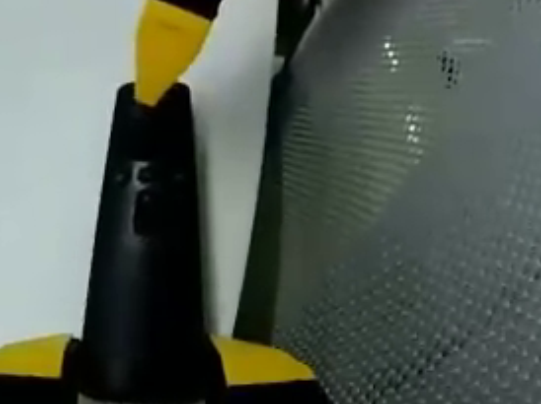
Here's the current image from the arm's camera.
- Report the depth value at the surface at <455, 168>.
- The estimated depth of the surface at <455, 168> from the camera is 12.5 centimetres.
- Find the real distance, not the image one, between the surface at <125, 284> and the surface at <44, 316>.
- The direct distance between the surface at <125, 284> and the surface at <44, 316> works out to 4.2 centimetres.
- Is the surface at <125, 284> at a shallower depth than the surface at <48, 213>? Return a boolean.
- true
- In terms of distance from the camera, does the surface at <10, 52> exceed the surface at <437, 253>? Return a boolean.
- true
- Can you tell how far the surface at <44, 316> is from the camera?
- Seen from the camera, the surface at <44, 316> lies at a depth of 12.8 centimetres.
- Let me know whether the surface at <93, 91> is farther from the camera than 10 centimetres. Return a boolean.
- true
- Please determine how far apart the surface at <455, 168> and the surface at <10, 52> are.
- The distance from the surface at <455, 168> to the surface at <10, 52> is 26.0 centimetres.
